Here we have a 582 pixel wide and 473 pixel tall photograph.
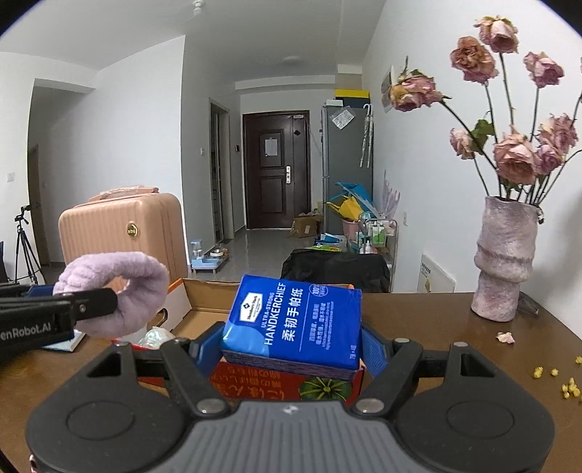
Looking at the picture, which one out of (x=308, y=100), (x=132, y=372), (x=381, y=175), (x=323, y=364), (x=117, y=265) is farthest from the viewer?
(x=308, y=100)

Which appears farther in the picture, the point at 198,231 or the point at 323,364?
the point at 198,231

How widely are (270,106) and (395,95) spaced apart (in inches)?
181.03

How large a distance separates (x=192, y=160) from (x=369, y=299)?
9.263ft

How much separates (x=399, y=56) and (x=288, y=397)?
2.082 meters

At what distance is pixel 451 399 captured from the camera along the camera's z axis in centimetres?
5.2

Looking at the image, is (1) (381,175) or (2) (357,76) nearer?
(1) (381,175)

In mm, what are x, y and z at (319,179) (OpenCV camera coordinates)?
(472, -1431, 4527)

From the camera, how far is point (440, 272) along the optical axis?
1.136 m

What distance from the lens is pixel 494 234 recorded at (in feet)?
1.298

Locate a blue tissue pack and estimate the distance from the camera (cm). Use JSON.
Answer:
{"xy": [295, 320], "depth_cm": 13.0}

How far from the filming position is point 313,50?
8.814ft

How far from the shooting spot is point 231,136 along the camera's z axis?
3911 mm

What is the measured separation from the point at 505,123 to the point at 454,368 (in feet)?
2.951

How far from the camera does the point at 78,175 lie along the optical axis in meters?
2.572

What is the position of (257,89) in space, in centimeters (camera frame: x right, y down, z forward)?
(-59.9, -300.3, 398.8)

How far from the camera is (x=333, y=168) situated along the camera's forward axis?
2802 mm

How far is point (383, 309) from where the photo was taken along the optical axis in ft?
1.688
